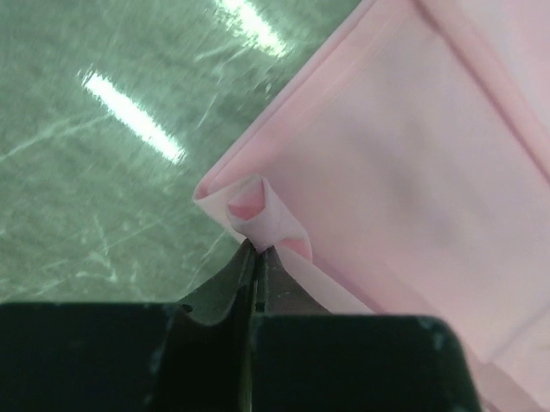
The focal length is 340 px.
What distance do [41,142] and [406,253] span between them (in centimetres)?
22.3

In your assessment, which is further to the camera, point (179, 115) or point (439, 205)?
point (439, 205)

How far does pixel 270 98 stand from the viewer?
18.0cm

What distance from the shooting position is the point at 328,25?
169mm

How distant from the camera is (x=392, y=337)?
0.102ft

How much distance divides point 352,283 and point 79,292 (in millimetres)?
175

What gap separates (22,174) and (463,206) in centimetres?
25.9

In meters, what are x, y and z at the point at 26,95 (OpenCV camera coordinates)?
(-0.126, -0.056, 0.169)

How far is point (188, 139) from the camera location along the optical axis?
0.602 ft

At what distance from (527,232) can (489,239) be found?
0.026 metres

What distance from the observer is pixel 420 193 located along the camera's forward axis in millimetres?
205

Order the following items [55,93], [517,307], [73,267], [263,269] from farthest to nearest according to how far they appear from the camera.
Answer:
[517,307]
[73,267]
[55,93]
[263,269]

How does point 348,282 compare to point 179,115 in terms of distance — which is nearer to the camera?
point 179,115

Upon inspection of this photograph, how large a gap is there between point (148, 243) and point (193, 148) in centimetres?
6.5

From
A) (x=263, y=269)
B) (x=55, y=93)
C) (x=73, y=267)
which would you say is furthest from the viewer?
(x=73, y=267)

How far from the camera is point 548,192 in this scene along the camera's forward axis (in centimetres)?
21.3

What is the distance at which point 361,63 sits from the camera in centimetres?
17.7

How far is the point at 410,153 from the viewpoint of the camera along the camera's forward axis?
0.196m

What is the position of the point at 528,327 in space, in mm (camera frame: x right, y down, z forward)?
(189, 91, 250)

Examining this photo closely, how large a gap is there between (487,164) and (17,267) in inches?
11.45

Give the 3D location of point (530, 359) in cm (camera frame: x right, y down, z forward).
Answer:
(19.9, 12.0, 26.1)

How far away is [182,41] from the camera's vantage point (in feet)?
0.546

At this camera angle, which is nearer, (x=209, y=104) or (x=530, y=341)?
(x=209, y=104)
